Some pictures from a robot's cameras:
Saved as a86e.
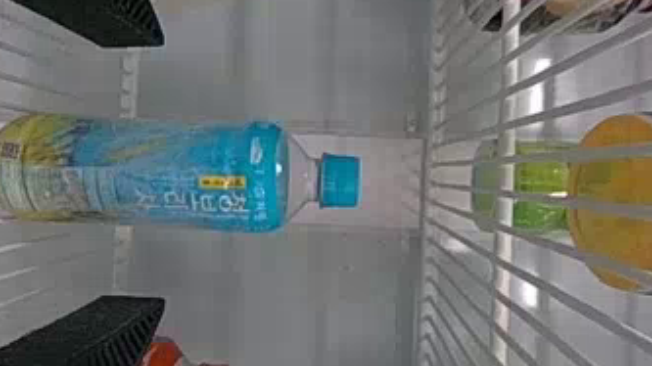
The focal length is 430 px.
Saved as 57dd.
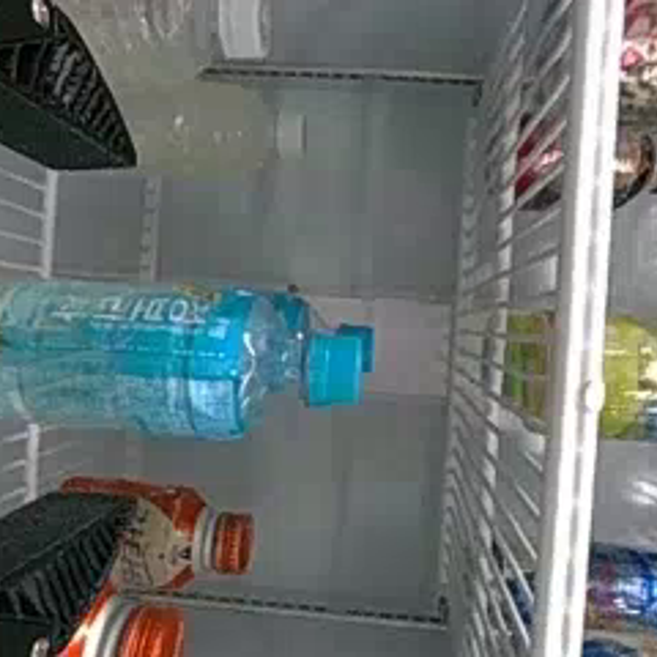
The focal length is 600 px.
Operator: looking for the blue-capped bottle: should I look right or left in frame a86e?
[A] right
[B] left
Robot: B
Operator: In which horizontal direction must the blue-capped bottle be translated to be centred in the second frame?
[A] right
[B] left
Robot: A
